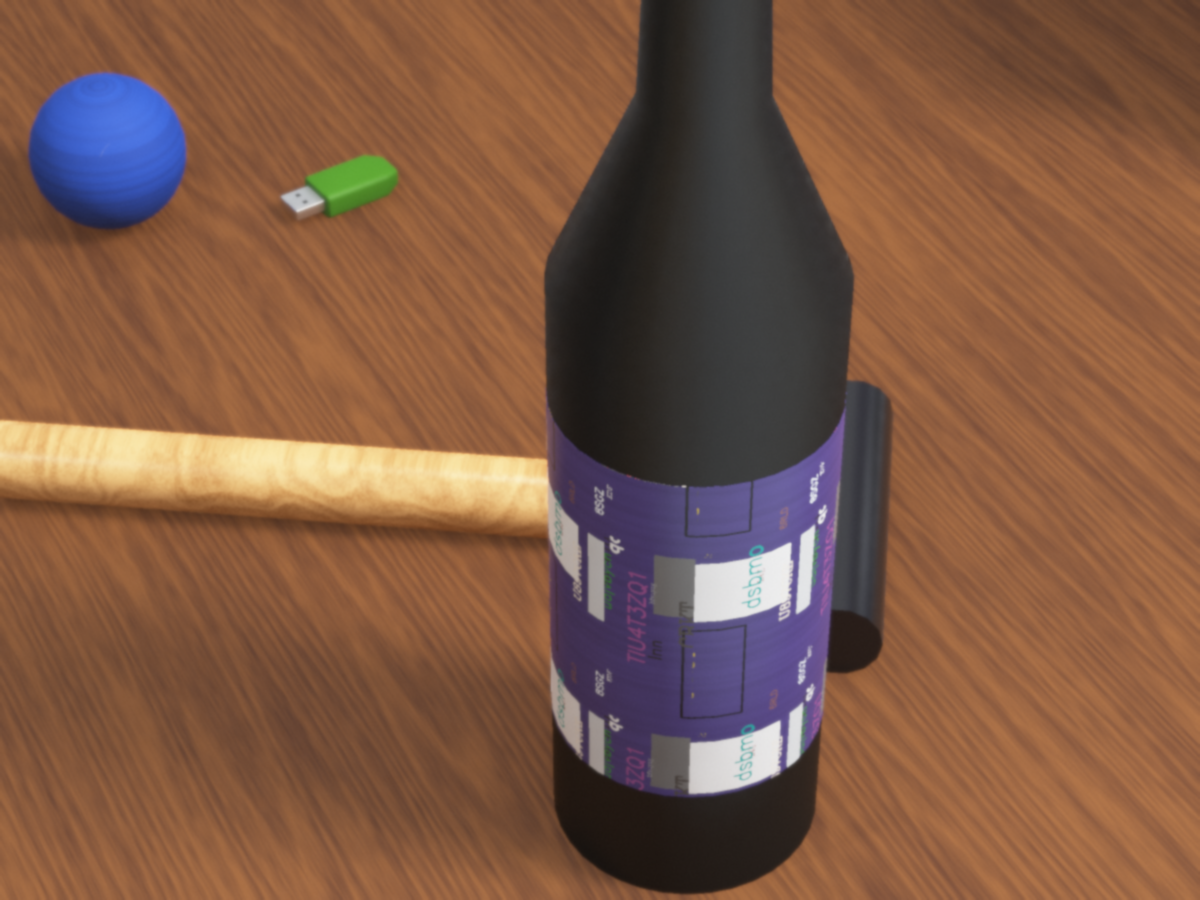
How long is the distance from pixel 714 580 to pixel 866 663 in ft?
0.498

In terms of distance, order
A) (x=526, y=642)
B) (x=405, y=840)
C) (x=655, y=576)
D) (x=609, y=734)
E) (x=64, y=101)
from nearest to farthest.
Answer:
(x=655, y=576) → (x=609, y=734) → (x=405, y=840) → (x=526, y=642) → (x=64, y=101)

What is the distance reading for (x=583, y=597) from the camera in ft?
2.268

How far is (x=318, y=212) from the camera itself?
3.261ft

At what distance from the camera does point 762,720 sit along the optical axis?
70.9 cm

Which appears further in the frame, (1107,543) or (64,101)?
(64,101)

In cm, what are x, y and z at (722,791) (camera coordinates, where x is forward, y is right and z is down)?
(72.1, 3.3, 9.2)

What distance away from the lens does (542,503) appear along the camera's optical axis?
2.765 ft

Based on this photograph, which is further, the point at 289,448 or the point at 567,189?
the point at 567,189

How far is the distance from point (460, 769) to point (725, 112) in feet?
0.832

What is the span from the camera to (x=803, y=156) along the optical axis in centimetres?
102.8

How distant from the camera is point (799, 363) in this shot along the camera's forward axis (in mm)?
635

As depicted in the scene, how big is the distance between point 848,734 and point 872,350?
0.610 feet

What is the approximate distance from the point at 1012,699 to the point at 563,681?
157 mm

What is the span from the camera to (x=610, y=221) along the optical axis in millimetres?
627

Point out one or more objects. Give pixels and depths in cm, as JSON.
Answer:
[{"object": "ball", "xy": [107, 151], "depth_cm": 95.2}, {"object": "hammer", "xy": [424, 492], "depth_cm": 84.6}]

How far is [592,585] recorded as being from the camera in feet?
2.248

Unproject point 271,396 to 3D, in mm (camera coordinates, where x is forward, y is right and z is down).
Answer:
(916, -112, -18)
